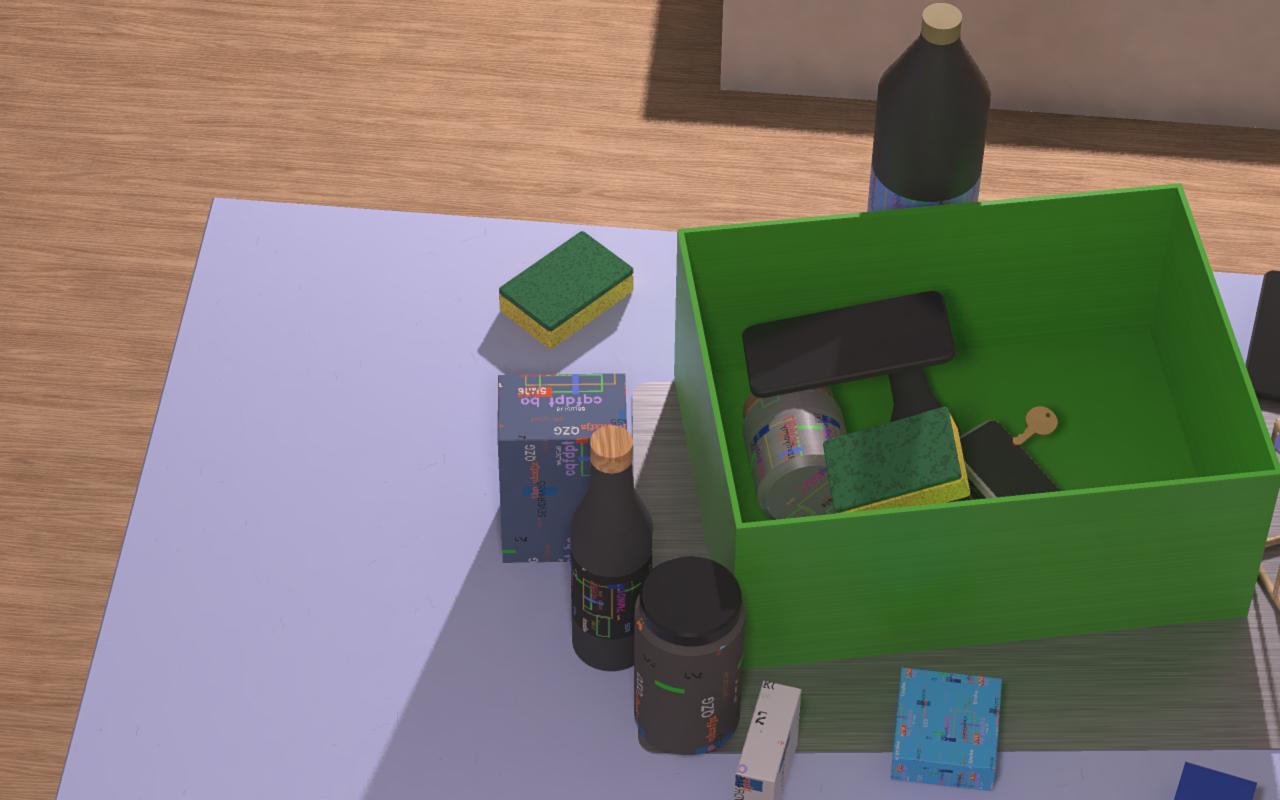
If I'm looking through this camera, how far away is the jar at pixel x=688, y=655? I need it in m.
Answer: 2.22
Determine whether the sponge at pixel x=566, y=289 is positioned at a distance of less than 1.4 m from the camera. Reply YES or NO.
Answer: NO
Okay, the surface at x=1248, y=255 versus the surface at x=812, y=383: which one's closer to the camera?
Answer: surface at x=812, y=383
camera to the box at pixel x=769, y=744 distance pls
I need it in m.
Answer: 2.24
